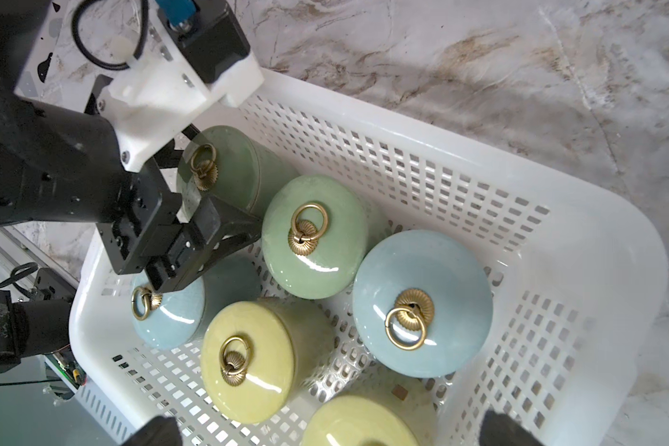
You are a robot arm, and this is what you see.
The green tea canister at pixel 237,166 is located 0.19 m from the end effector's fingertips.
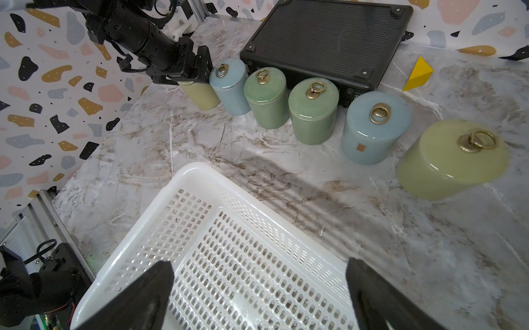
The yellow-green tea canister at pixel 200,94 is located 0.41 m from the end effector's fingertips.
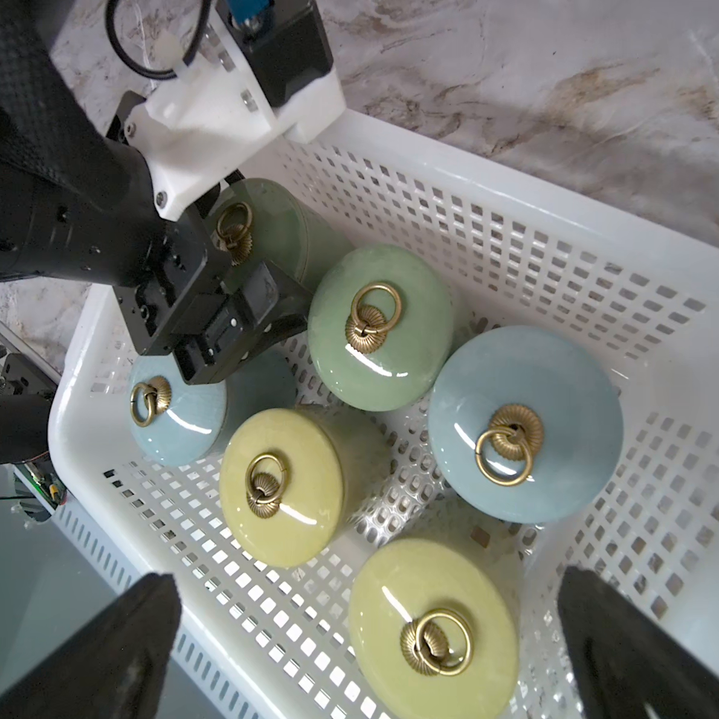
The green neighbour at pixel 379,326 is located 0.12 m from the end effector's fingertips.
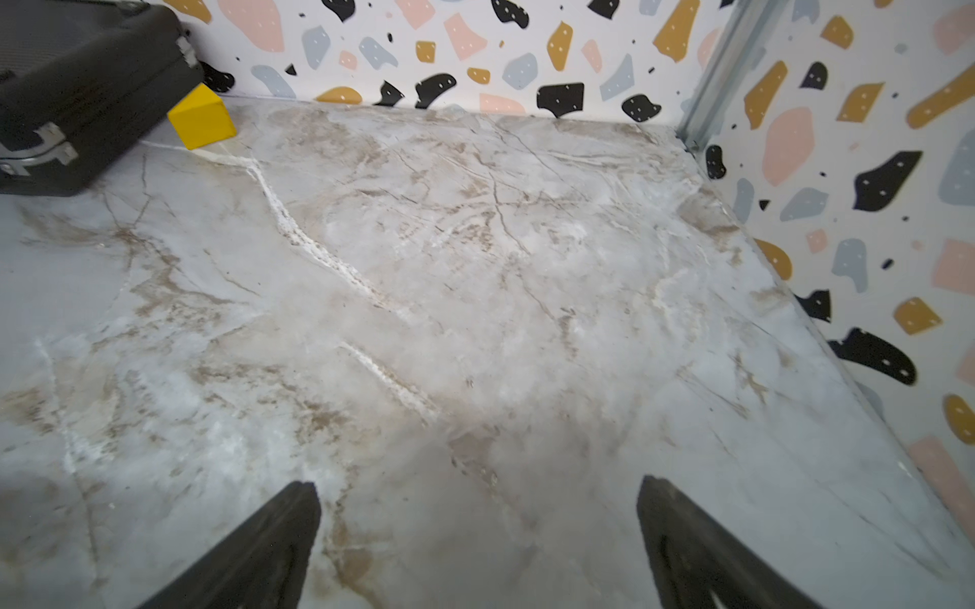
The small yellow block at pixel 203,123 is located 0.36 m from the end effector's fingertips.
